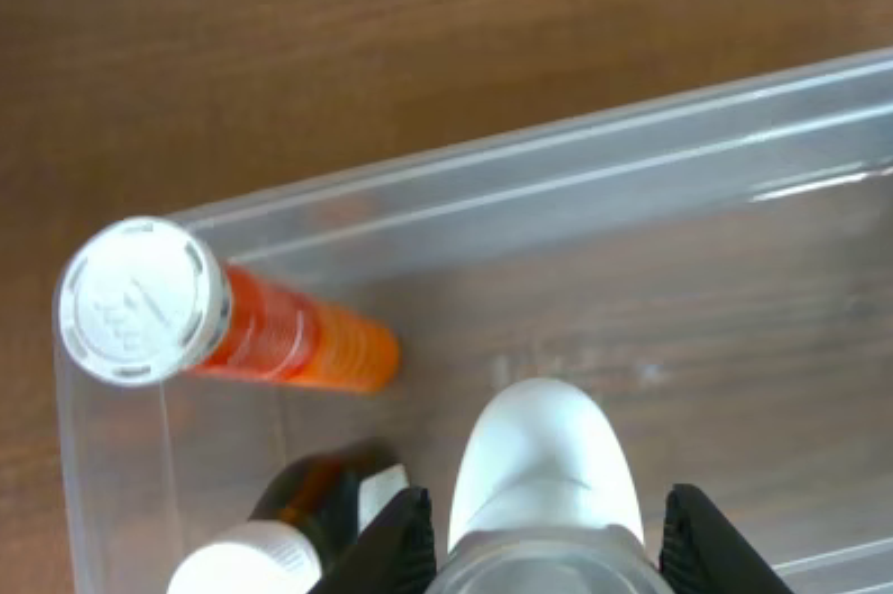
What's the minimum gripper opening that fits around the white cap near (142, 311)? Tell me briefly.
1.4in wide.
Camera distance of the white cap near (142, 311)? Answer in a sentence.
That's 5.8in.
